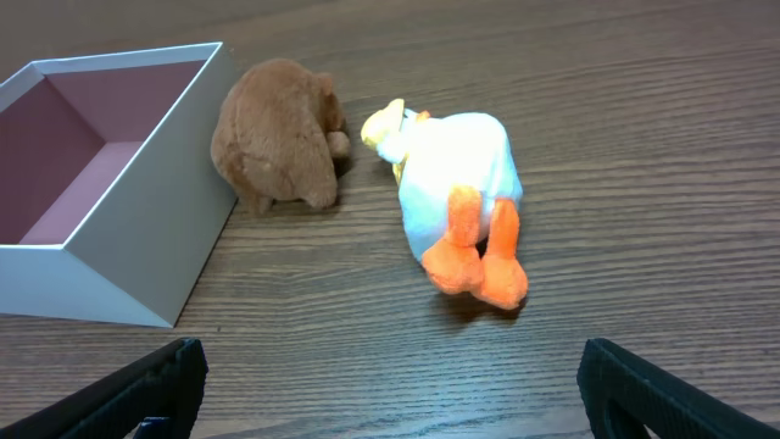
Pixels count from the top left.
In gripper coordinates, the offset from the fingertips to the brown soft toy near (280, 139) is 0.071 m left, 0.010 m up and 0.185 m forward.
To aim the arm at the duck near (447, 153), jog it 0.032 m right and 0.014 m up.
Depth-wise, along the approach, the duck near (447, 153) lies in front of the fingers by 0.138 m.
